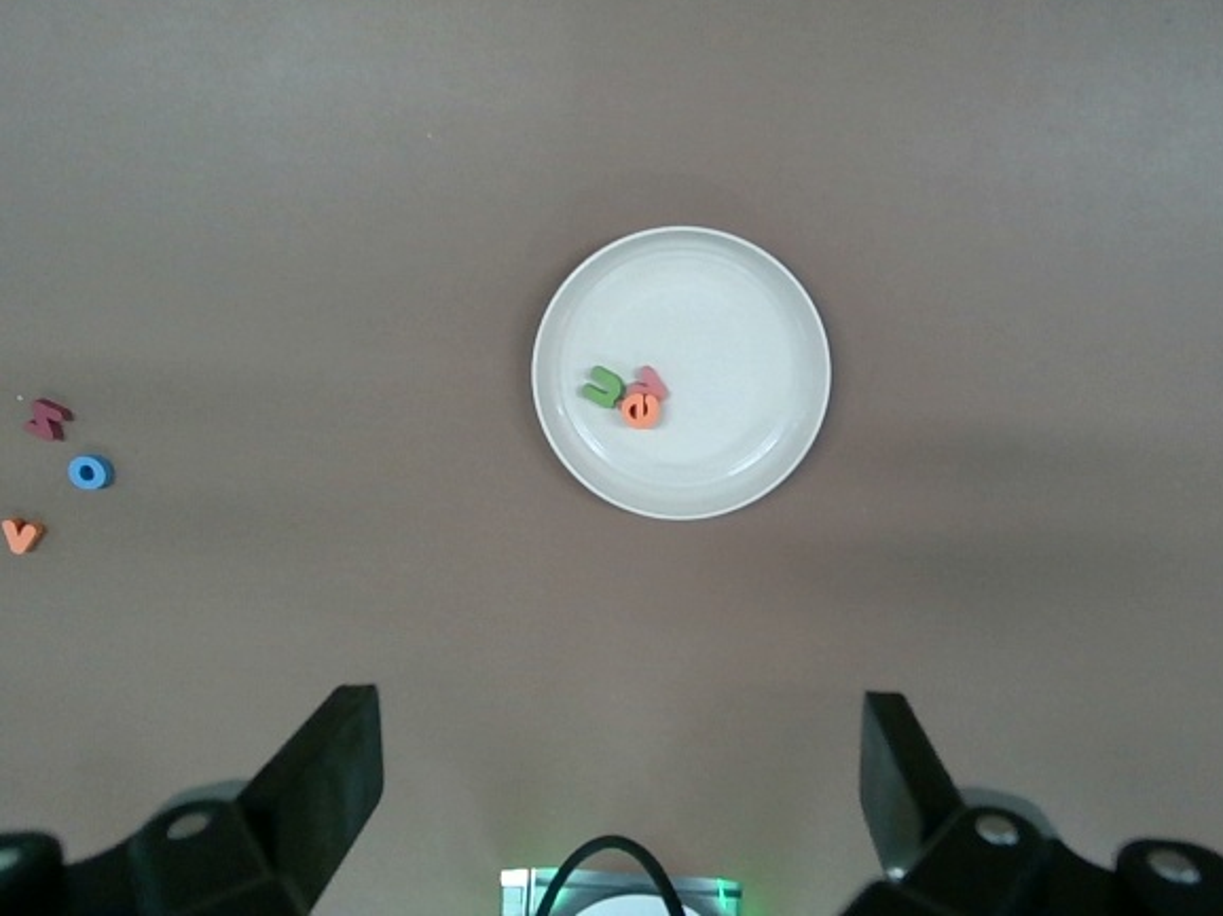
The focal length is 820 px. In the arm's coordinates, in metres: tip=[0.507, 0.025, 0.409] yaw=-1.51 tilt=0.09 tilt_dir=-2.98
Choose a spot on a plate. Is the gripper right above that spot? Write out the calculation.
Plate: pixel (692, 303)
Where the gripper would land: (654, 375)
Offset right in the image ≈ 0.027 m
Offset up in the image ≈ 0.048 m
Image right, in the arm's axes = (cos(yaw), sin(yaw)) = (cos(-1.51), sin(-1.51)) = (0.061, -0.998)
Image up, in the arm's axes = (-sin(yaw), cos(yaw)) = (0.998, 0.061)
Move = offset right × image right + offset up × image up = 0.027 × (0.061, -0.998) + 0.048 × (0.998, 0.061) = (0.050, -0.024) m
Goal = tip + move = (0.507, 0.025) + (0.050, -0.024) = (0.557, 0.001) m
Distance to move = √(0.050² + (-0.024)²) = 0.055 m
Lined up (within 0.02 m)? 0.055 ≥ 0.02, so no
